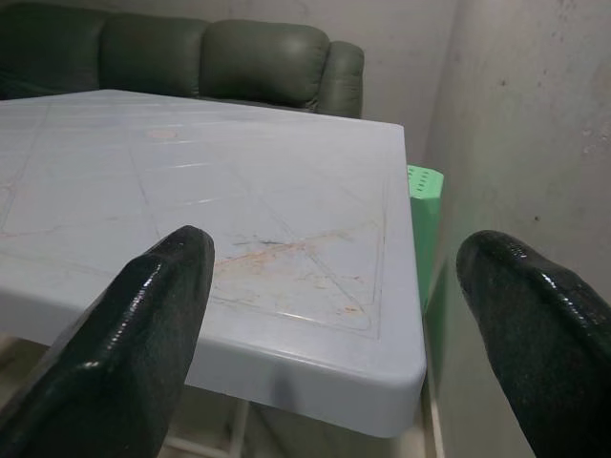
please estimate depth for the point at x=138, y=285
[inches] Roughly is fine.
The depth is 3 inches.
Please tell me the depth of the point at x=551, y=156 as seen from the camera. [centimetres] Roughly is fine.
The camera is 61 centimetres from the point at x=551, y=156.
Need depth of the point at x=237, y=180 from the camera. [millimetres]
Around 450 millimetres.
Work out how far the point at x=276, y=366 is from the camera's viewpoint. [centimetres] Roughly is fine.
The point at x=276, y=366 sits about 20 centimetres away.
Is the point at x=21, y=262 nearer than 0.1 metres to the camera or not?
no
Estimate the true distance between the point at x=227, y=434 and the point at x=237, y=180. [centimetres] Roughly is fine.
Around 72 centimetres, point to point.
